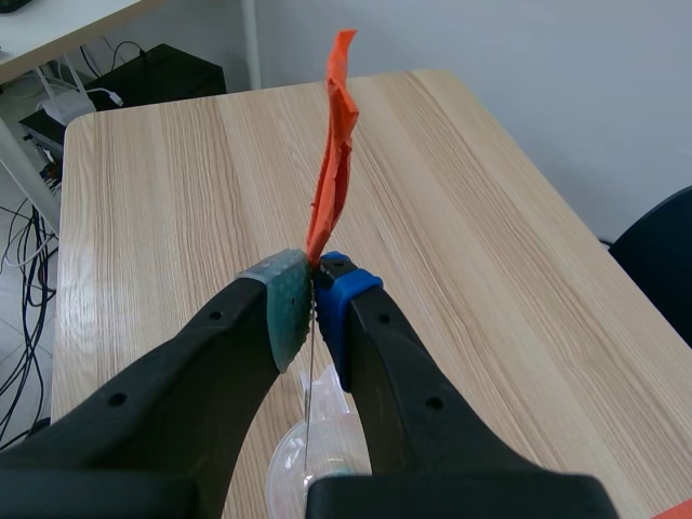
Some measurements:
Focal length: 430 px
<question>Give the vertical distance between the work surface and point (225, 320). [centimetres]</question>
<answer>about 31.2 centimetres</answer>
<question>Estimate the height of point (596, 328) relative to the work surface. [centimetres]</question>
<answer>about 0.0 centimetres</answer>
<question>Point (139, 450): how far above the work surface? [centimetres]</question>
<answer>about 32.3 centimetres</answer>
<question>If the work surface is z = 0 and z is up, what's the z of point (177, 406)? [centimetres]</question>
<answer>about 31.8 centimetres</answer>
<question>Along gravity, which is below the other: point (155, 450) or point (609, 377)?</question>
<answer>point (609, 377)</answer>
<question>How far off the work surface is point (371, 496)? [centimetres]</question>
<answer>about 34.0 centimetres</answer>
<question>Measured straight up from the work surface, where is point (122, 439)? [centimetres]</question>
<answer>about 32.7 centimetres</answer>
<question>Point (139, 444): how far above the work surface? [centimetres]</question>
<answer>about 32.4 centimetres</answer>
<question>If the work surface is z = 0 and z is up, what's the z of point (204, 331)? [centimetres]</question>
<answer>about 31.4 centimetres</answer>
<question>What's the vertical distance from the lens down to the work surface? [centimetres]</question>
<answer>about 38.9 centimetres</answer>
